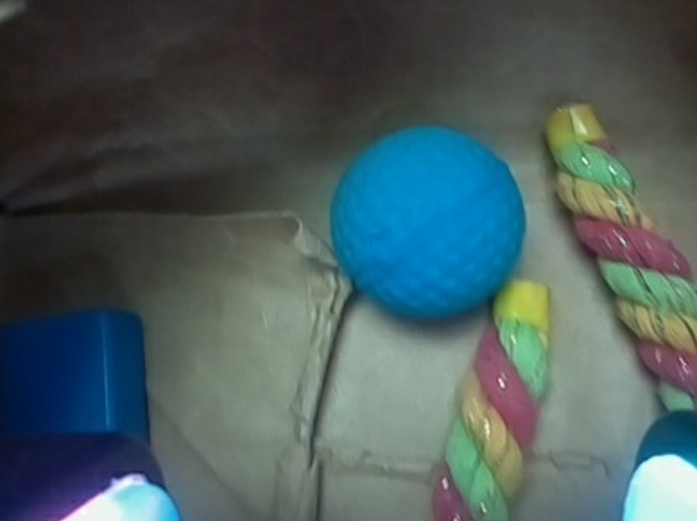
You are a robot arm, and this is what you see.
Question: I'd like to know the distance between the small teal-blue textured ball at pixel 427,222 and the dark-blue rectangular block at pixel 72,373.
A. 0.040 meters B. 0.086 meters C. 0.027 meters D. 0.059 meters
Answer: B. 0.086 meters

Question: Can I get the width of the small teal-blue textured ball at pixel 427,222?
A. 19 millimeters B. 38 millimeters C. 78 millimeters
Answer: B. 38 millimeters

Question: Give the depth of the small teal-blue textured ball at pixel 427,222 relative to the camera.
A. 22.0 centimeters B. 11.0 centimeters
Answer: B. 11.0 centimeters

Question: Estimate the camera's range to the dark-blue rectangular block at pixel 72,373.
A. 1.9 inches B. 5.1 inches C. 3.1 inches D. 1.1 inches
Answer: B. 5.1 inches

